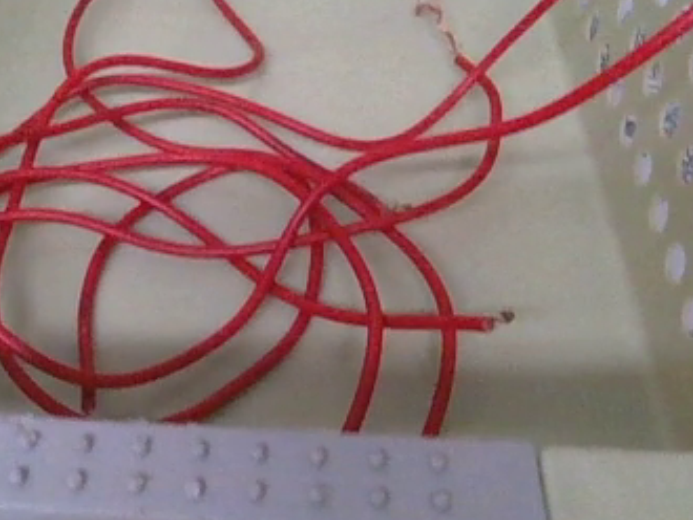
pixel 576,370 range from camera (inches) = 7.6
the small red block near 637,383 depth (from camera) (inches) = Not visible
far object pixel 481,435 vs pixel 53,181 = pixel 53,181
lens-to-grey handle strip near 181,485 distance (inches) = 3.3
